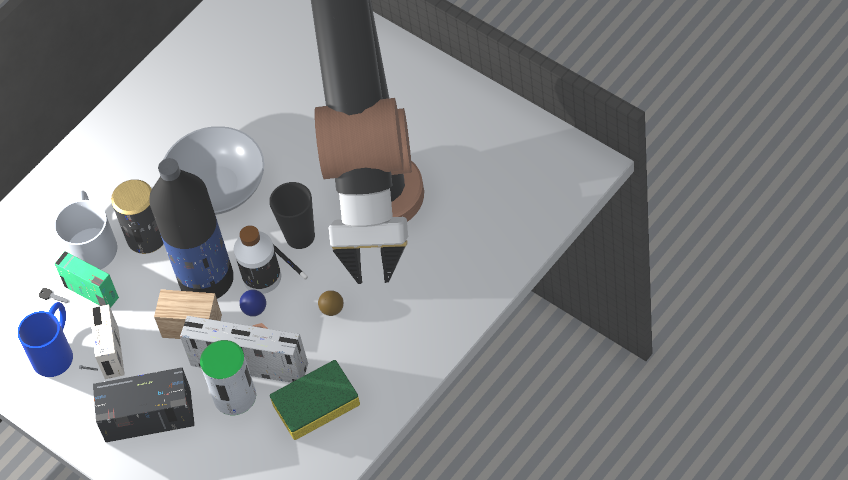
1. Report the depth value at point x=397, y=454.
Roughly 13.5 ft
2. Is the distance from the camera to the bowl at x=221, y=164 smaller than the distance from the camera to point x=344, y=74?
No
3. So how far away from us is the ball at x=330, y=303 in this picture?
Roughly 11.5 ft
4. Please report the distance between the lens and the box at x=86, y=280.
Roughly 11.6 ft
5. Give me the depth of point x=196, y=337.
Roughly 11.3 ft
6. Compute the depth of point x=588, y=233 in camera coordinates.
Roughly 12.9 ft
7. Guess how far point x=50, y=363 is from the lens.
Roughly 11.5 ft
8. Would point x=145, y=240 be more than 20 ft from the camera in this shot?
No
